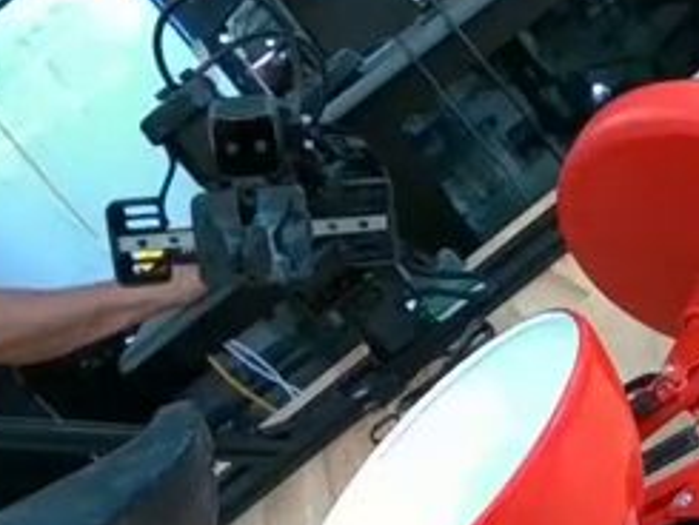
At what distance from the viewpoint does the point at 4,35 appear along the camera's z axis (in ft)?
10.314

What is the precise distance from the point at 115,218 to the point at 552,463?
0.463 m

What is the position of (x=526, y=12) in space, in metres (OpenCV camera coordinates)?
(0.264, -0.369, 1.361)

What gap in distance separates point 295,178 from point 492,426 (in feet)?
1.189

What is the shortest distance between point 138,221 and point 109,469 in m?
0.550

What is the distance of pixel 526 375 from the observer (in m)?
0.282

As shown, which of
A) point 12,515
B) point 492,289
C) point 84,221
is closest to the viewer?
point 12,515

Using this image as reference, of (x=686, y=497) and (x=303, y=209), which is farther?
(x=303, y=209)

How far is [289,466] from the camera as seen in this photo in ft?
2.501

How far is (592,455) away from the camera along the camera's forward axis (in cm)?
22.6

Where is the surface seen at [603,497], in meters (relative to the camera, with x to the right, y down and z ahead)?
(0.065, 0.060, 0.228)

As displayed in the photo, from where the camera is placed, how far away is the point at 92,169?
3.167 m

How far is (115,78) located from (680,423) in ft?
9.747

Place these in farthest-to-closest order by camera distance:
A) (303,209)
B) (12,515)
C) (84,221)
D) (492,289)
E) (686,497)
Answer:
1. (84,221)
2. (492,289)
3. (303,209)
4. (686,497)
5. (12,515)

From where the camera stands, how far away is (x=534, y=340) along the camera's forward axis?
0.283 metres

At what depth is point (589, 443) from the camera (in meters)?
0.226

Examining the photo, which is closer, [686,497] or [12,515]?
[12,515]

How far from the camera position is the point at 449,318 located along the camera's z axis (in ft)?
2.529

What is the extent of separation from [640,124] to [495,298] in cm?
39.3

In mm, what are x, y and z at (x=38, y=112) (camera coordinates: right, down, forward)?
(-1014, -490, 3149)

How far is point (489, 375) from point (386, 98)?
3.717ft

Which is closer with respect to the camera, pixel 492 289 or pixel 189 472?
pixel 189 472

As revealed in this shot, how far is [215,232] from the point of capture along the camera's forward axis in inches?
23.02
